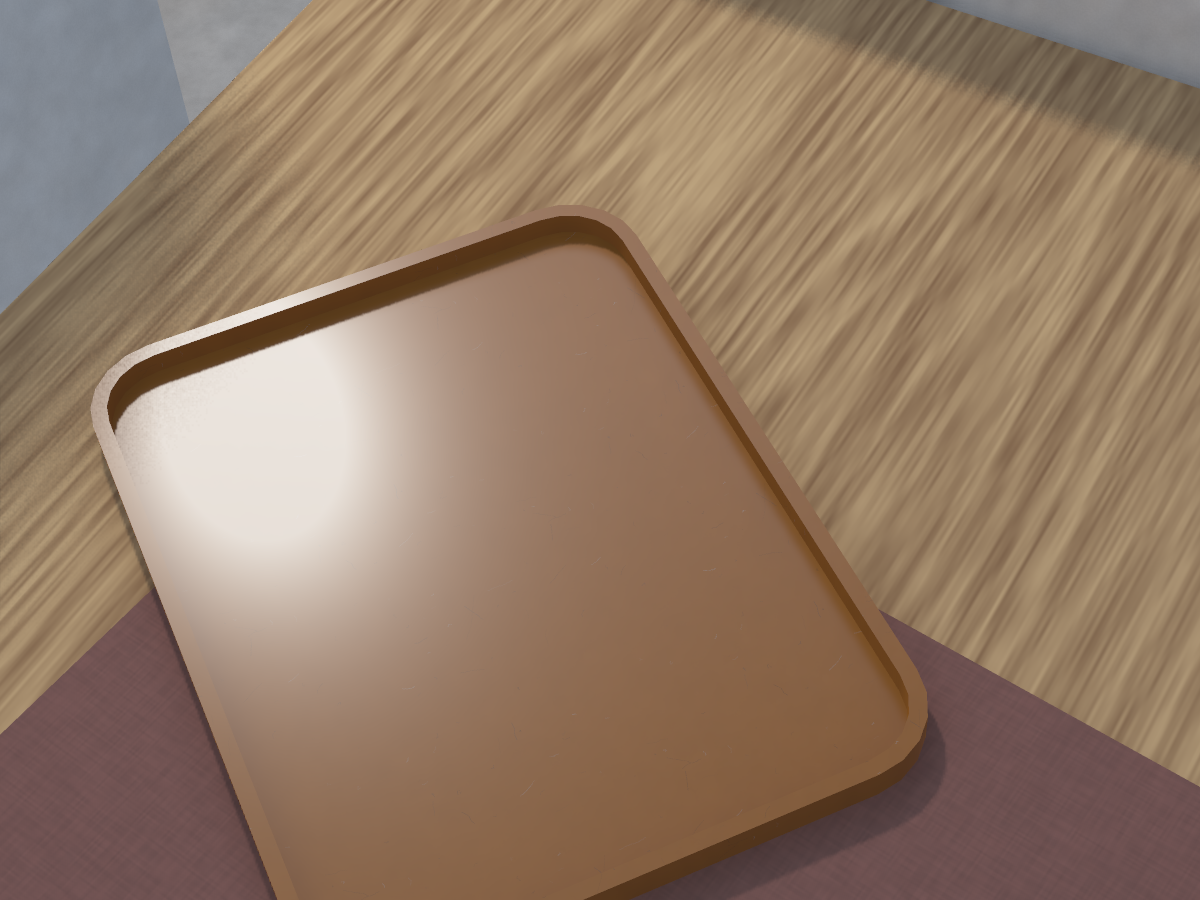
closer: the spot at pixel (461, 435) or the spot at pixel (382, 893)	The spot at pixel (382, 893).
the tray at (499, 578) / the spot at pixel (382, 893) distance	12 centimeters.
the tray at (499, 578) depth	75 centimeters.
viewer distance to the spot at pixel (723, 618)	73 centimeters.
